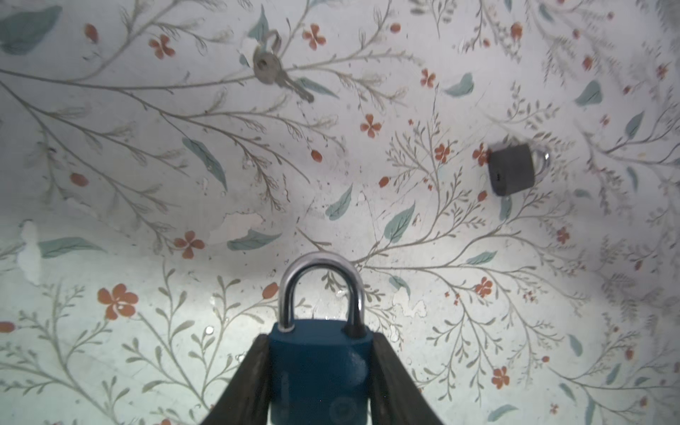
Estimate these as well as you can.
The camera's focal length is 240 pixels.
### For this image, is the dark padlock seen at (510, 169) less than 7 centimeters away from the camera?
nope

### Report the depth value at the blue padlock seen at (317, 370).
Depth: 7.9 centimeters.

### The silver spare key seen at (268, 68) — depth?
14.4 centimeters or so.

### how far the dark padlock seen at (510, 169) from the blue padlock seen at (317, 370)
It comes to 18.7 centimeters.

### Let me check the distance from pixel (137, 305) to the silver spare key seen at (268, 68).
That's roughly 14.9 centimeters.

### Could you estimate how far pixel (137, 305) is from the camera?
I'd say 13.4 centimeters.

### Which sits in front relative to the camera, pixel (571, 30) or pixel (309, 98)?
Pixel (309, 98) sits closer.

